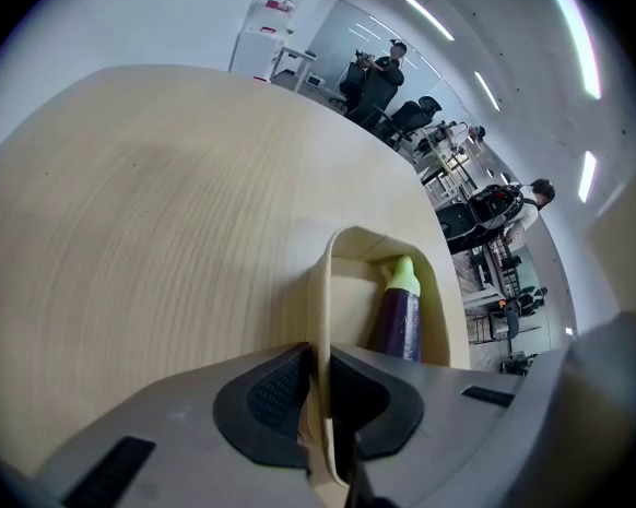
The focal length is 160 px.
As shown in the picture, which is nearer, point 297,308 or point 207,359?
point 207,359

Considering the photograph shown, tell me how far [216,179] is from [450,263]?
436 mm

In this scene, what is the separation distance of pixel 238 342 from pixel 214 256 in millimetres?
57

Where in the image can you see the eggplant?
(400, 312)

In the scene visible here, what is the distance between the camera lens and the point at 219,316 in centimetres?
8.4

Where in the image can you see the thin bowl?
[328,278]

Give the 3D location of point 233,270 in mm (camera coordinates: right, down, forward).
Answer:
(-55, 10, 99)

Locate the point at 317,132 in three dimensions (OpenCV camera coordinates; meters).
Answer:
(0.001, -0.201, 0.242)

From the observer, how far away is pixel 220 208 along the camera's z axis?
4.35 inches

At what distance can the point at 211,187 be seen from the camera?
113 millimetres

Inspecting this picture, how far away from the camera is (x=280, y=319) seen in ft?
0.34

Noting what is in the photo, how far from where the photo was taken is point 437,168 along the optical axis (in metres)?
2.21

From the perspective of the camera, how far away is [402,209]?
27.7 centimetres

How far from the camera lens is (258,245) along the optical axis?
4.54 inches

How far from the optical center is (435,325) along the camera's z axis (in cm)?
14.5

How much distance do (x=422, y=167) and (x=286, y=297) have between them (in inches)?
134.21

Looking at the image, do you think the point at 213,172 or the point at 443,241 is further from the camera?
the point at 443,241

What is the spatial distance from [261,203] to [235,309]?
8.7 centimetres
